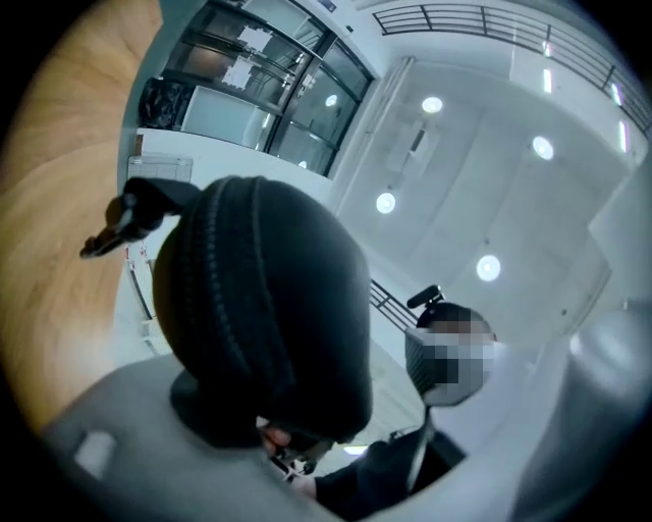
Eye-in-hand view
So which is further, the point at (x=232, y=157) or the point at (x=401, y=381)?
=> The point at (x=232, y=157)
Is the point at (x=459, y=289) nearer the camera than the point at (x=400, y=338) is? (Y/N)
=> N
Which one is closer up, the point at (x=373, y=290) or the point at (x=363, y=238)?
=> The point at (x=373, y=290)
Camera-to-point at (x=351, y=154) range, in feet?
=> 12.7 ft
Taking depth into account, what's the distance between the point at (x=351, y=154) and the point at (x=400, y=338), in feet?
=> 14.8 ft
What is the true 3D distance from the point at (x=232, y=157) to the point at (x=373, y=290), in feet?
=> 11.2 ft
